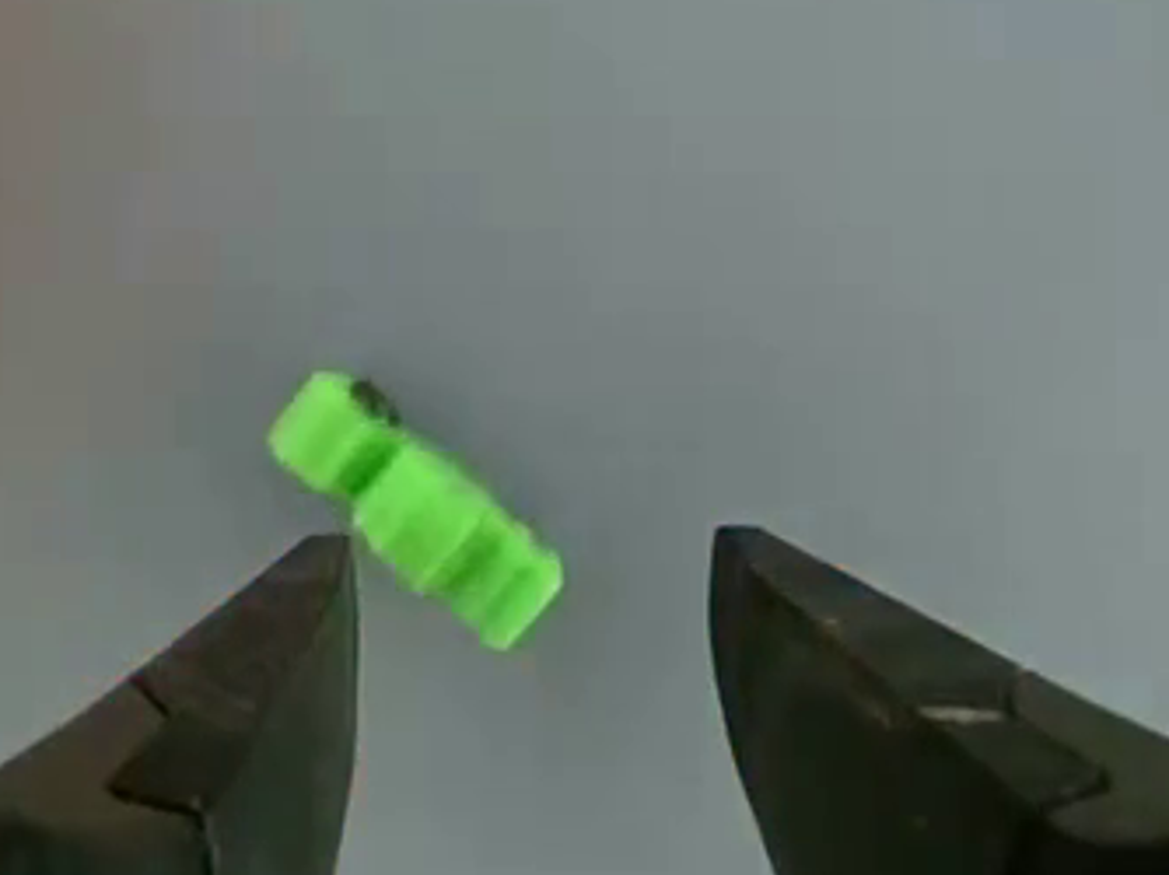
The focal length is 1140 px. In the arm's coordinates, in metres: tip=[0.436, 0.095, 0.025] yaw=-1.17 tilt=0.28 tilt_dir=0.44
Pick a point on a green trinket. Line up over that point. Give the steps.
Green trinket: pixel (414, 512)
Spot straight below the gripper: (517, 571)
Gap right in the image ≈ -0.010 m
Gap up in the image ≈ 0.007 m
Image right, in the arm's axes = (cos(yaw), sin(yaw)) = (cos(-1.17), sin(-1.17)) = (0.390, -0.921)
Image up, in the arm's axes = (-sin(yaw), cos(yaw)) = (0.921, 0.390)
Move = gap right · image right + gap up · image up = -0.010 · (0.390, -0.921) + 0.007 · (0.921, 0.390) = (0.003, 0.012) m
Goal = tip + move = (0.436, 0.095) + (0.003, 0.012) = (0.439, 0.107) m
Length of the move = √(0.003² + 0.012²) = 0.012 m
Lined up already (within 0.02 m)? 0.012 < 0.02, so yes
